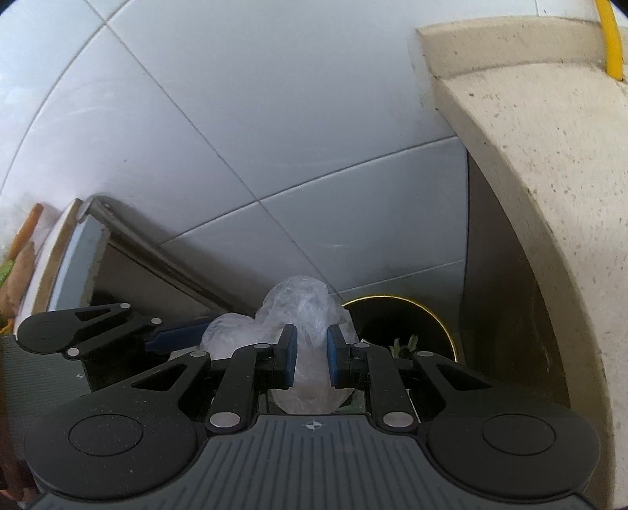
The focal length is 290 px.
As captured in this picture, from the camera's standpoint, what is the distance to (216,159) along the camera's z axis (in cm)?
26.7

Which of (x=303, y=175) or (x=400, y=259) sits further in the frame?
(x=400, y=259)

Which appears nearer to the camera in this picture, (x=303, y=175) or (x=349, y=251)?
(x=303, y=175)

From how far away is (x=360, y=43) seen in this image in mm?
179

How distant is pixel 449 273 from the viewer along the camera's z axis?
1.560 ft

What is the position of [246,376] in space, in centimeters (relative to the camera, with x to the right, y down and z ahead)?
(-1.8, 3.0, 7.5)

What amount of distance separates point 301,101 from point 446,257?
32.8cm

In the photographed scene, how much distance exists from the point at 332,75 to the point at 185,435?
249 millimetres

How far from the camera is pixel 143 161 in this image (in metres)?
0.25

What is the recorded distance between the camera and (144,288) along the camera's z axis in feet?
1.24

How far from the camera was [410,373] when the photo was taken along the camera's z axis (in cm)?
8.4

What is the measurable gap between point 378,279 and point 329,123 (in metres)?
0.29

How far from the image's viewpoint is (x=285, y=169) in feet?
0.94

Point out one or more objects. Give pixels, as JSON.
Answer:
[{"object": "clear plastic bag", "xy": [302, 314]}]

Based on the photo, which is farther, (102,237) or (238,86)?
(102,237)

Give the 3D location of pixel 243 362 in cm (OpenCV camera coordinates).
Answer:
(-2.1, 2.9, 8.3)

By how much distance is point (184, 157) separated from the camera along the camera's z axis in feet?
0.85

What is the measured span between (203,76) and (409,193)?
0.25 metres
